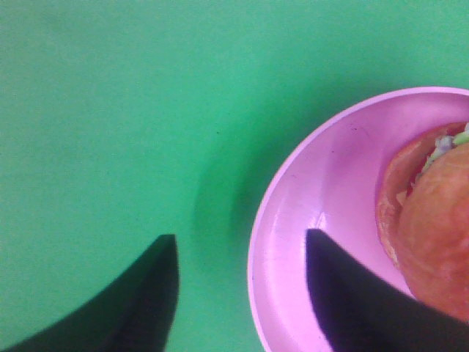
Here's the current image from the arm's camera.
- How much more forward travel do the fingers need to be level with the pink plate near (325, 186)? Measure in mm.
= 106
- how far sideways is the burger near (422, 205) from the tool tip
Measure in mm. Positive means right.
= 90
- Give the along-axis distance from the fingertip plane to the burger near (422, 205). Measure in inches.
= 2.1
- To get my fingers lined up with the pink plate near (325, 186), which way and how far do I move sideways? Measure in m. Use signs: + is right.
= 0.059
